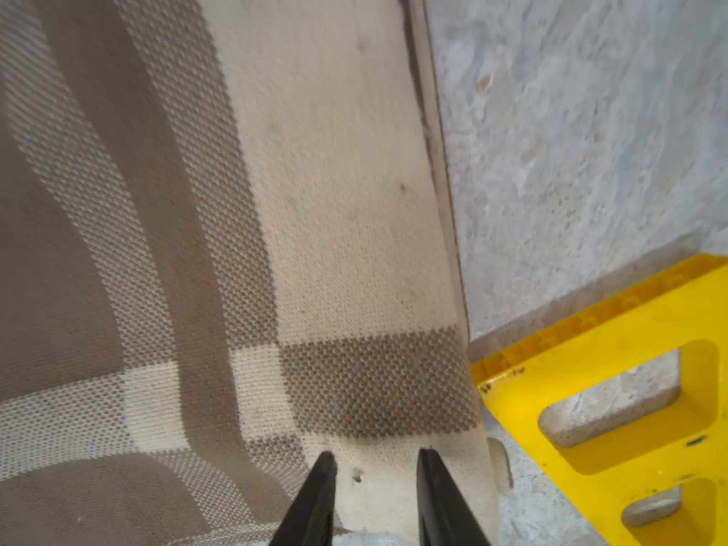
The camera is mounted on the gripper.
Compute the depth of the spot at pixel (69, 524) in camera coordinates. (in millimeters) 140 mm.
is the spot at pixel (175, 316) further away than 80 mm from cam Yes.
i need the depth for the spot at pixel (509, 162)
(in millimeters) 112 mm.
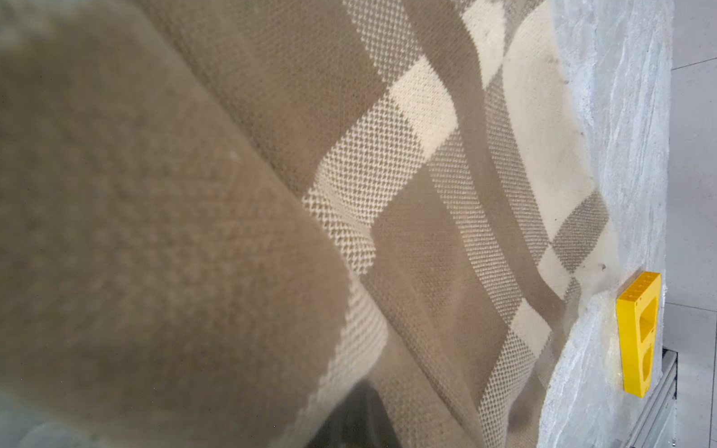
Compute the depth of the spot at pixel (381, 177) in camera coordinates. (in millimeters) 118 mm.
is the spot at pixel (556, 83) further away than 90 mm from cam Yes.
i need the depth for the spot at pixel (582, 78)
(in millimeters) 232 mm.
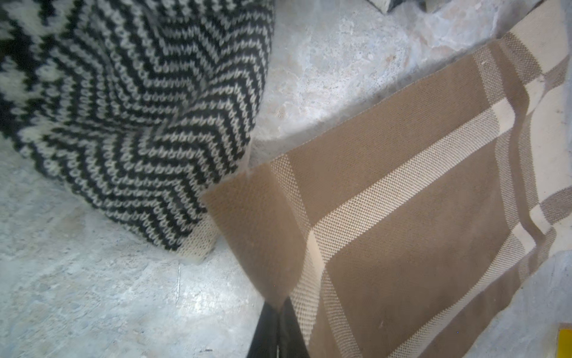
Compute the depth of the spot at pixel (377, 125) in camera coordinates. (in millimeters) 166 mm.
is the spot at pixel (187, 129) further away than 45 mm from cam Yes.
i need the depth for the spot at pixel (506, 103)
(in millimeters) 217 mm.
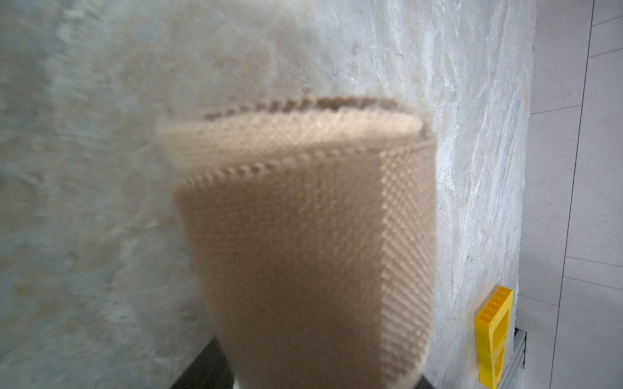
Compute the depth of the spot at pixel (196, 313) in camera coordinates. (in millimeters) 83 mm.
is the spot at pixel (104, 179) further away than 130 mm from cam No.
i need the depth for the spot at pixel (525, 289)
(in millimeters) 445 mm.
